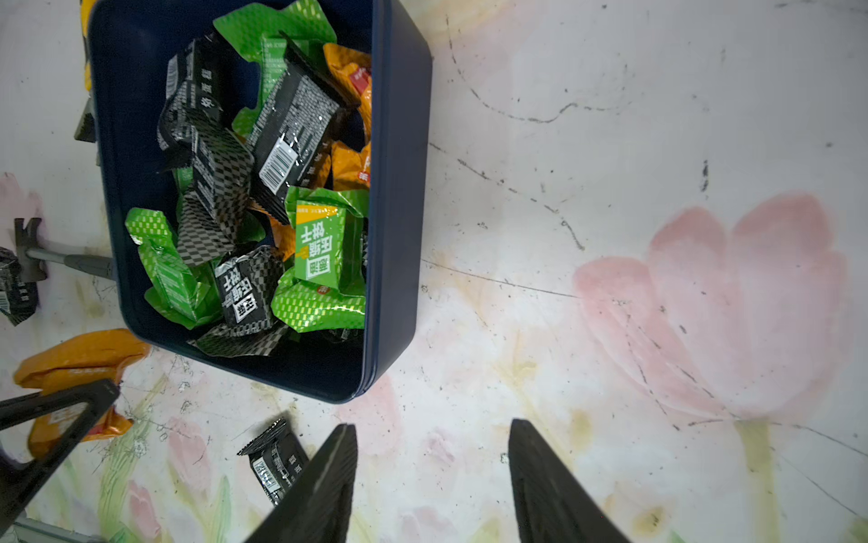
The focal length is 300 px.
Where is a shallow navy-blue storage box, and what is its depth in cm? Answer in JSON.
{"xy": [140, 30], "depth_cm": 18.4}
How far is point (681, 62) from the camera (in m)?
0.135
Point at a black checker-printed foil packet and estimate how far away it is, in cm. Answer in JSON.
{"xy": [275, 453], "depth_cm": 23.4}
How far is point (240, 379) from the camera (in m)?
0.259
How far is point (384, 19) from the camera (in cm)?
11.9
